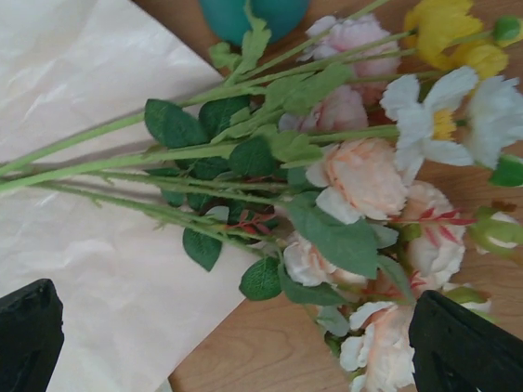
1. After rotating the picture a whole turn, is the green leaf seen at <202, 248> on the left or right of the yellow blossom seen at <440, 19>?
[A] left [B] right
[A]
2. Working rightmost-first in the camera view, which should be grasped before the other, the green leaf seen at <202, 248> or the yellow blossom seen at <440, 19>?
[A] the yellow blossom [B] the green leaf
[A]
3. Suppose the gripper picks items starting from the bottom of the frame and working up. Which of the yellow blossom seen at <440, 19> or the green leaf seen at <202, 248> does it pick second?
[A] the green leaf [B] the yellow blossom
[B]
